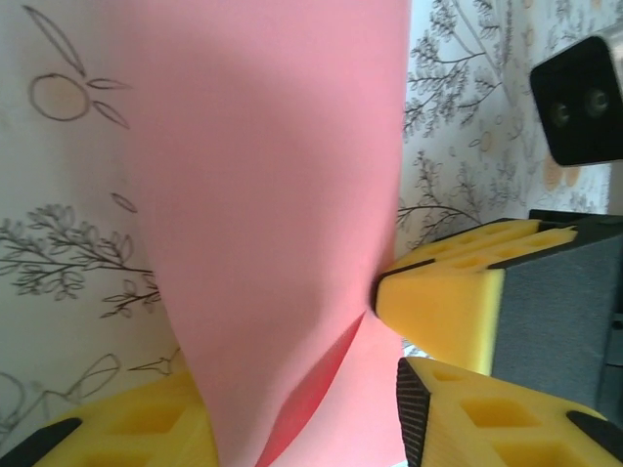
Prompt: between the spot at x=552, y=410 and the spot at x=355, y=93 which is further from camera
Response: The spot at x=355, y=93

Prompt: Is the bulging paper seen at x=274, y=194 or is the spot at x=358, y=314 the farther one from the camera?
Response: The spot at x=358, y=314

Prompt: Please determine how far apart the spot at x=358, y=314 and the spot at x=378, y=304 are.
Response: About 0.3 in

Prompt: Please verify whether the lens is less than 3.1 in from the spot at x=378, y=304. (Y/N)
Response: N

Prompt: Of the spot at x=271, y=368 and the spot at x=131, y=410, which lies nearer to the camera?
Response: The spot at x=131, y=410

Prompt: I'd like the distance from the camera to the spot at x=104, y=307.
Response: About 3.1 in

